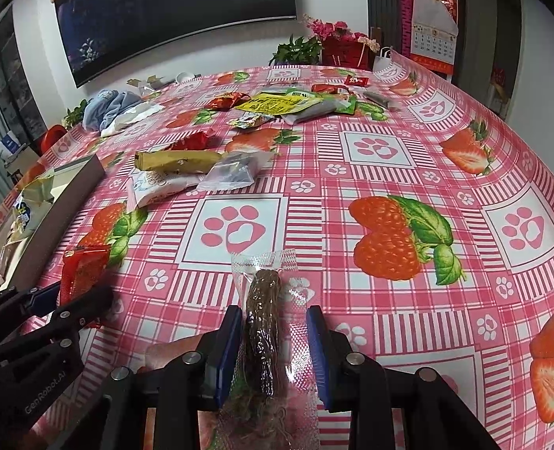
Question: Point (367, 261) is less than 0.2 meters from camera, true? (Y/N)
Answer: Y

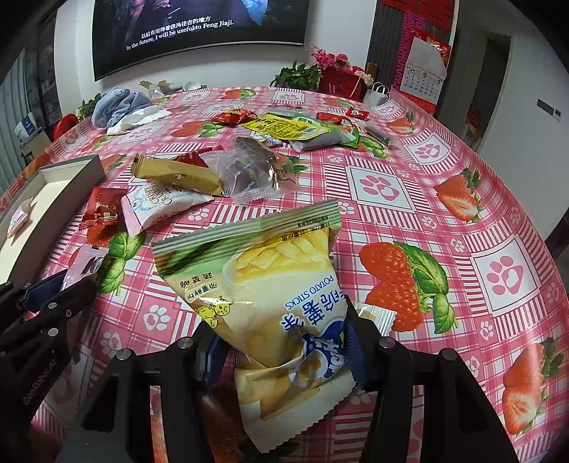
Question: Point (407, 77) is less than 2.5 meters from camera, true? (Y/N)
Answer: Y

